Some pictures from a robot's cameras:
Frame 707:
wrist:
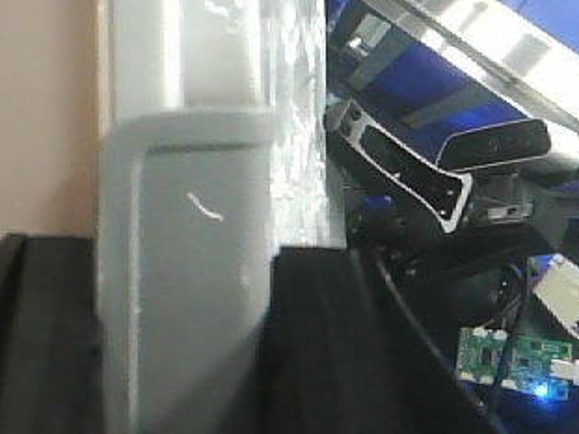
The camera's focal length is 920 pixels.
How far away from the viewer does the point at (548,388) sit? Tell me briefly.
435mm or so.
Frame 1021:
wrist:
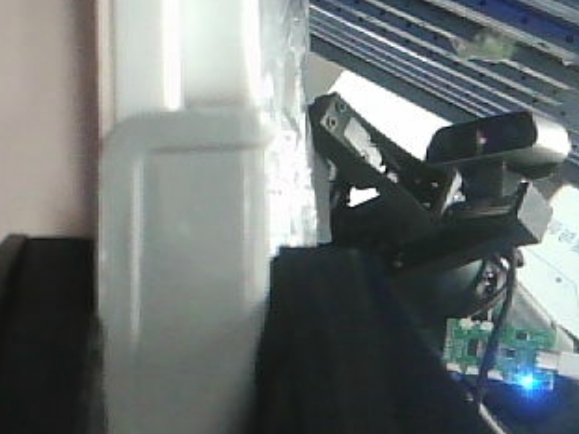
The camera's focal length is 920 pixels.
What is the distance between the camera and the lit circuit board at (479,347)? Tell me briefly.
About 419mm from the camera.
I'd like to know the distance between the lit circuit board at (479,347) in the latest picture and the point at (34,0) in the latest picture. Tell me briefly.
About 336mm, straight-line.
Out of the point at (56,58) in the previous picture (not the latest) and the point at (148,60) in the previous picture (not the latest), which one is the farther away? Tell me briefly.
The farther one is the point at (56,58) in the previous picture (not the latest).
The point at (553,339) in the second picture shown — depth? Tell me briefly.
439mm from the camera.
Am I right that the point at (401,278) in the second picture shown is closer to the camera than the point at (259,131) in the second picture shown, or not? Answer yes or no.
no
